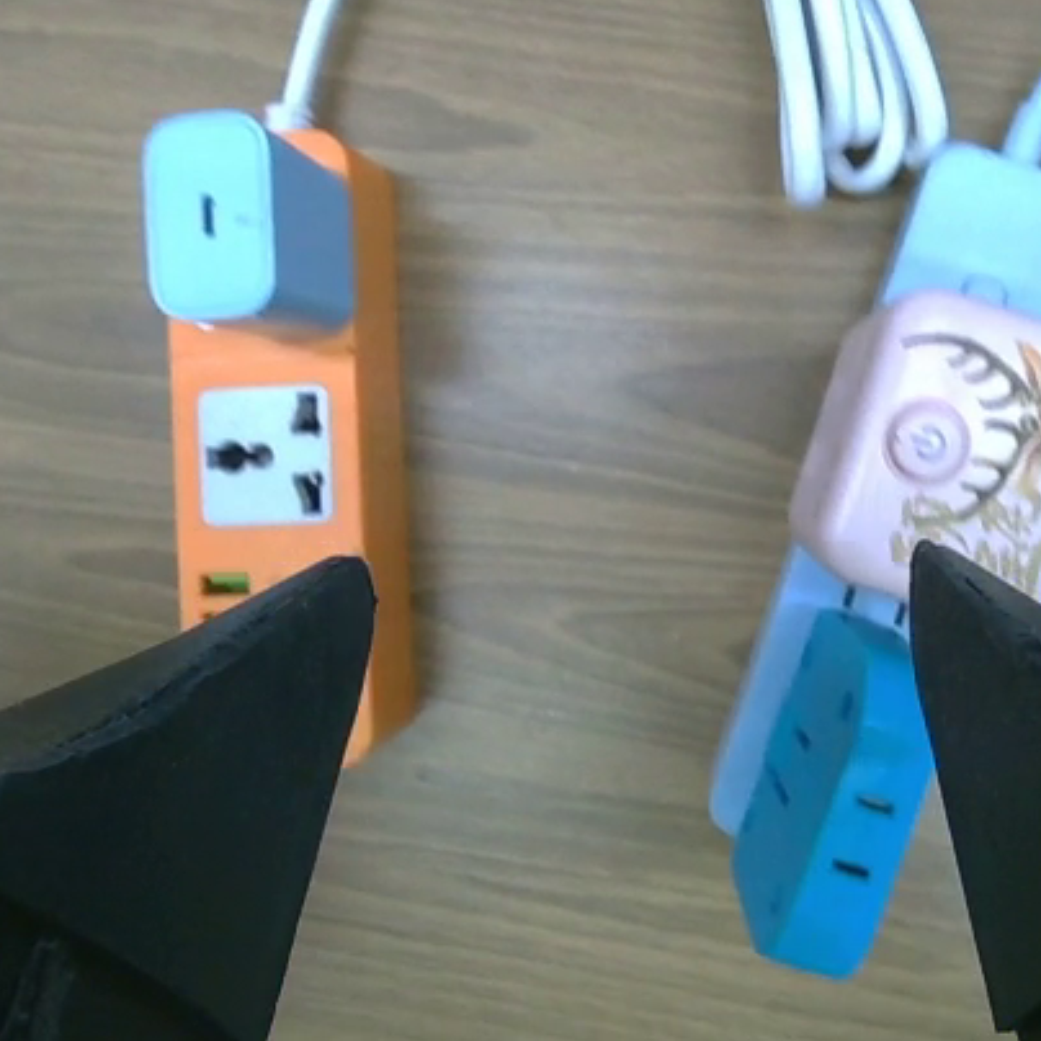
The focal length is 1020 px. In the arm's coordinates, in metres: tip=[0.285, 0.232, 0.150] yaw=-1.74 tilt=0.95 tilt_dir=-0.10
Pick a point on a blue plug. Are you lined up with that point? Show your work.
Blue plug: pixel (849, 774)
Going straight down, the gripper lands at: (699, 553)
Error right in the picture ≈ 0.033 m
Error up in the picture ≈ -0.038 m
Picture right, in the arm's axes = (cos(yaw), sin(yaw)) = (cos(-1.74), sin(-1.74)) = (-0.168, -0.986)
Picture up, in the arm's axes = (-sin(yaw), cos(yaw)) = (0.986, -0.168)
Move = error right × picture right + error up × picture up = 0.033 × (-0.168, -0.986) + (-0.038) × (0.986, -0.168) = (-0.043, -0.026) m
New position = tip + move = (0.285, 0.232) + (-0.043, -0.026) = (0.242, 0.206) m
Length of the move = √((-0.043)² + (-0.026)²) = 0.050 m
Lined up (within 0.02 m)? 0.050 ≥ 0.02, so no
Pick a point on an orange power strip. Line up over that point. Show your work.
Orange power strip: pixel (343, 374)
Going straight down, the gripper lands at: (699, 553)
Error right in the picture ≈ -0.084 m
Error up in the picture ≈ 0.045 m
Picture right, in the arm's axes = (cos(yaw), sin(yaw)) = (cos(-1.74), sin(-1.74)) = (-0.168, -0.986)
Picture up, in the arm's axes = (-sin(yaw), cos(yaw)) = (0.986, -0.168)
Move = error right × picture right + error up × picture up = -0.084 × (-0.168, -0.986) + 0.045 × (0.986, -0.168) = (0.058, 0.075) m
New position = tip + move = (0.285, 0.232) + (0.058, 0.075) = (0.343, 0.307) m
Length of the move = √(0.058² + 0.075²) = 0.095 m
Lined up to begin with (within 0.02 m)? 0.095 ≥ 0.02, so no
